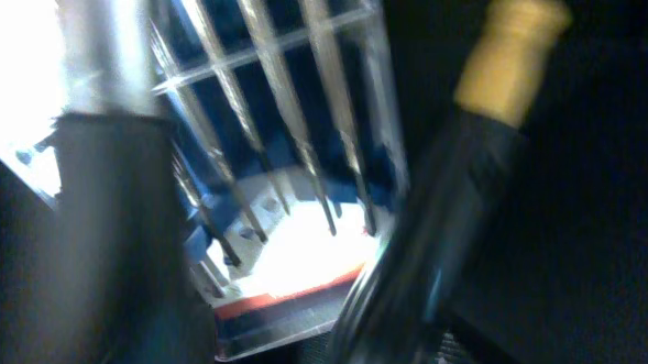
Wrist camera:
Could you tell me the side and height adjustment to line the gripper up with the wooden handle seen at (507, 64)?
Answer:
Right 4.1 cm, up 6.5 cm
